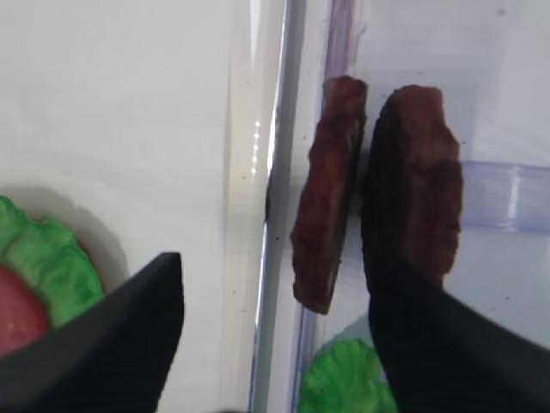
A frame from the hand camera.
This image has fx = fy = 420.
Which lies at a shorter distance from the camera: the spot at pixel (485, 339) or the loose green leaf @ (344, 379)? The spot at pixel (485, 339)
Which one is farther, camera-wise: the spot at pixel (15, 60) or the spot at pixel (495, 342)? The spot at pixel (15, 60)
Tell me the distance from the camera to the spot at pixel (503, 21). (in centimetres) 20.2 cm
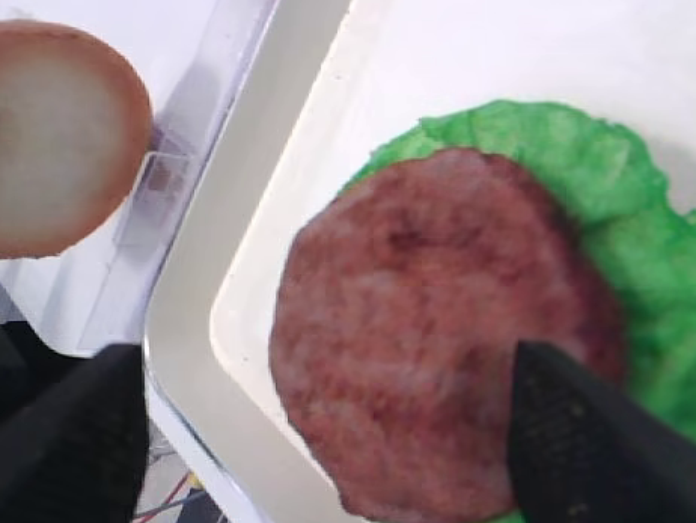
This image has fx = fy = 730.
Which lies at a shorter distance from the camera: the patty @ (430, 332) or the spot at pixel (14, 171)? The patty @ (430, 332)
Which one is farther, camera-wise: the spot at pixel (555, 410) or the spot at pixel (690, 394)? The spot at pixel (690, 394)
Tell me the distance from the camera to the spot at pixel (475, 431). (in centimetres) 16.1 cm
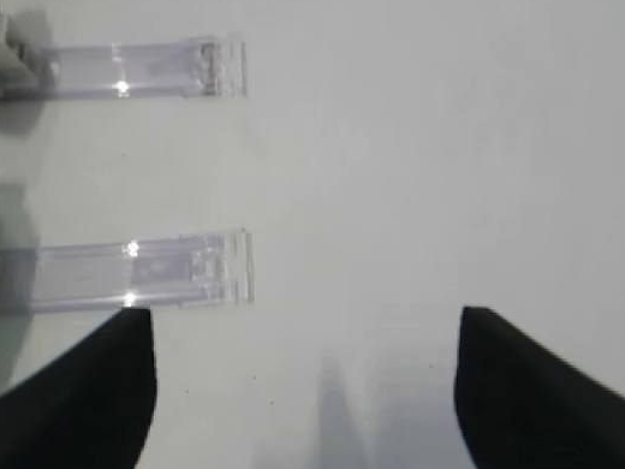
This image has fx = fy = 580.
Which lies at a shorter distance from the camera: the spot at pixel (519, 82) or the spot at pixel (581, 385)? The spot at pixel (581, 385)
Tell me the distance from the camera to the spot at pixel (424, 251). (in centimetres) 31.6 cm
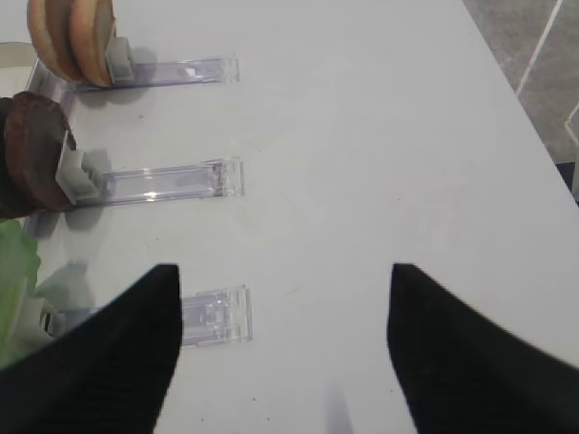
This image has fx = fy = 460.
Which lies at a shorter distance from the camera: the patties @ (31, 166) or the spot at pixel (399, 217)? The patties @ (31, 166)
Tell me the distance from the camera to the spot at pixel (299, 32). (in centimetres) 52.2 cm
